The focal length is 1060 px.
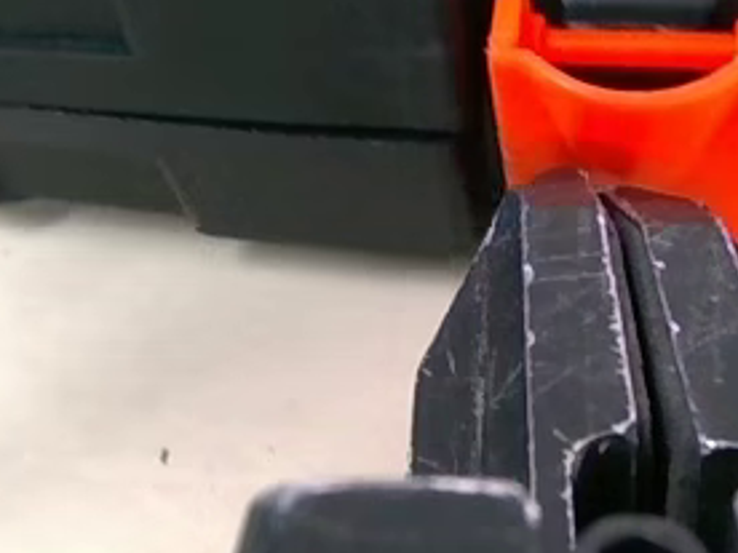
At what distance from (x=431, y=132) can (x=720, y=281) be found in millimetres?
51

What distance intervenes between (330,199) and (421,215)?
1.2cm

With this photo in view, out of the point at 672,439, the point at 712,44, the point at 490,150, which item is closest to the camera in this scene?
the point at 672,439

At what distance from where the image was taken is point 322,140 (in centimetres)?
12.1

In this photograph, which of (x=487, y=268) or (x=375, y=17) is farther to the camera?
(x=375, y=17)

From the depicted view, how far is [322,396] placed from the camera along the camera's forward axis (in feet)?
0.434

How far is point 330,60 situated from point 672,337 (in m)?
0.058

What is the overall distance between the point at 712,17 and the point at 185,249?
84 millimetres

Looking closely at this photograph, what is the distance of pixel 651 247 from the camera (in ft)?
0.252

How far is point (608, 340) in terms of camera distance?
6.6 centimetres

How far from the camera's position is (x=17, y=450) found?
0.136m

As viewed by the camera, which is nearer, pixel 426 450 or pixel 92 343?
pixel 426 450

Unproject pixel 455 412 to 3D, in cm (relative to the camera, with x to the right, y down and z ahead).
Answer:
(0.6, 0.8, 6.6)

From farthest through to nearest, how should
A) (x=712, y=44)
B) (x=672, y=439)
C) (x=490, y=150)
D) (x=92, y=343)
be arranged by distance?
(x=92, y=343) > (x=490, y=150) > (x=712, y=44) > (x=672, y=439)

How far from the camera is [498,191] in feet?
0.407

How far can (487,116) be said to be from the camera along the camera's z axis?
0.115 metres

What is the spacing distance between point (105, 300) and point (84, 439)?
0.022m

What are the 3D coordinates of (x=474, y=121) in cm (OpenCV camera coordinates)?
(1.2, -1.7, 11.4)

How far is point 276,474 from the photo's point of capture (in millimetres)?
128

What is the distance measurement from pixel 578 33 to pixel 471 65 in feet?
0.042

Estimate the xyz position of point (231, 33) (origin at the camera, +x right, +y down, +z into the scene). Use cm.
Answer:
(-1.4, -2.6, 11.3)

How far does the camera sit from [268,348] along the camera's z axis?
0.139m

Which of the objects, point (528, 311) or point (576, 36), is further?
point (576, 36)
